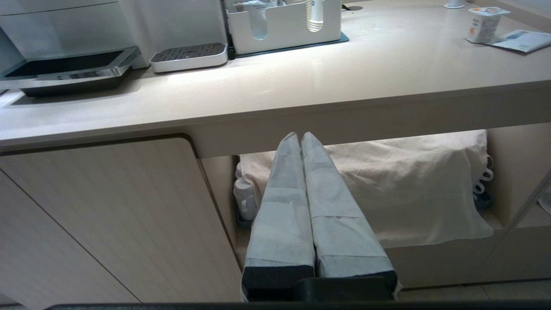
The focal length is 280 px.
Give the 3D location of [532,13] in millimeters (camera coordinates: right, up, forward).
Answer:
(620, 352, 671)

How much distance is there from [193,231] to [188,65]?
42.3 cm

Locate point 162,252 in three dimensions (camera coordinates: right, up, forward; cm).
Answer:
(-32.3, -26.7, 80.5)

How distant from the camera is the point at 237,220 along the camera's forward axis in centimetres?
87.9

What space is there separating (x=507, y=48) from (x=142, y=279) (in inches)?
45.84

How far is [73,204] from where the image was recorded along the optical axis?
2.162ft

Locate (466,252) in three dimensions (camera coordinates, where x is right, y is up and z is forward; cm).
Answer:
(61.5, -29.9, 88.8)

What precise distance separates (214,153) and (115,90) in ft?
0.97

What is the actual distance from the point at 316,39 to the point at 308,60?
0.311 ft

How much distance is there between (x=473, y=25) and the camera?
2.039 ft

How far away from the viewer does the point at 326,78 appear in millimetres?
576

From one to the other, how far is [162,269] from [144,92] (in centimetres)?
56.0

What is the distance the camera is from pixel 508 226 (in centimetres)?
80.9

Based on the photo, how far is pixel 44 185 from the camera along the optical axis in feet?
2.02

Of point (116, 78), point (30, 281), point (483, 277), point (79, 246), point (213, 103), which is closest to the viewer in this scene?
point (213, 103)

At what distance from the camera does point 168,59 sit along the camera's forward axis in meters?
0.68

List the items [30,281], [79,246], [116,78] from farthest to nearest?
[30,281] > [79,246] > [116,78]

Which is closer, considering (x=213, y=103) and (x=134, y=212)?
(x=213, y=103)

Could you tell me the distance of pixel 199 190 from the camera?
0.64m

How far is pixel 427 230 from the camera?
82.5 cm

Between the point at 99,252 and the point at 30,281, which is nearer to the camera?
the point at 99,252

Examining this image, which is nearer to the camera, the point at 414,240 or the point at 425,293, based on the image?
the point at 414,240

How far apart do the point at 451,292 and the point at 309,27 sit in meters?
1.08
